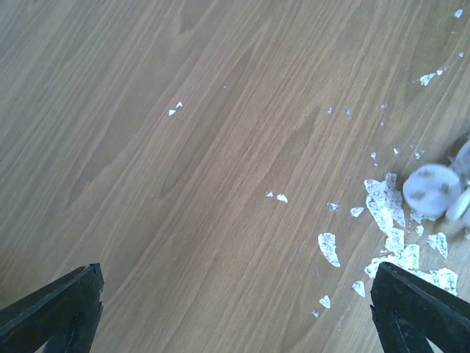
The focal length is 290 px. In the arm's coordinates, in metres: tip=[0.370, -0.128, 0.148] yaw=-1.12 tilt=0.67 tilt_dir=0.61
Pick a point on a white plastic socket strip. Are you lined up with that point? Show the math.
White plastic socket strip: pixel (436, 190)
Going straight down, the gripper lands at: (257, 259)
Error right in the picture: about 0.126 m
Error up in the picture: about 0.046 m
Picture right, in the arm's axes = (cos(yaw), sin(yaw)) = (cos(-1.12), sin(-1.12)) = (0.436, -0.900)
Picture up, in the arm's axes = (-sin(yaw), cos(yaw)) = (0.900, 0.436)
Move = error right * picture right + error up * picture up = 0.126 * (0.436, -0.900) + 0.046 * (0.900, 0.436) = (0.096, -0.093) m
Goal = tip + move = (0.370, -0.128) + (0.096, -0.093) = (0.466, -0.221) m
Length of the move = sqrt(0.096^2 + (-0.093)^2) = 0.134 m
Lined up (within 0.02 m)? 0.134 >= 0.02, so no
